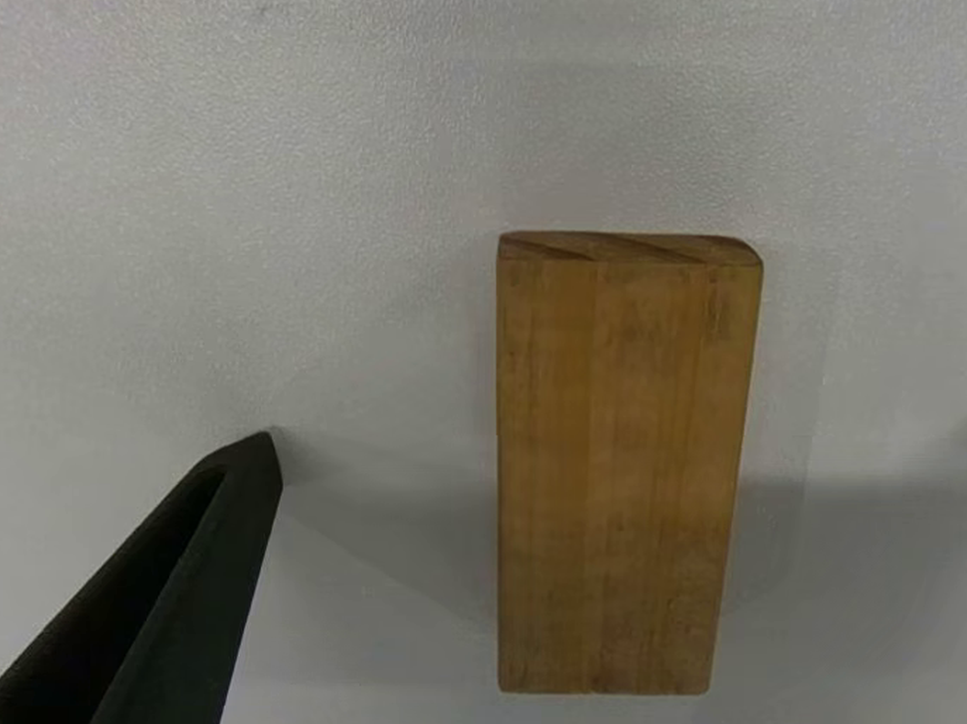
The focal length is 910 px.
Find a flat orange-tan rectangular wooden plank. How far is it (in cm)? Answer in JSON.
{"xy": [630, 465], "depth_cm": 13.5}
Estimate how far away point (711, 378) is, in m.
0.129
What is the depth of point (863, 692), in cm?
18.6
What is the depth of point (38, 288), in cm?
14.2
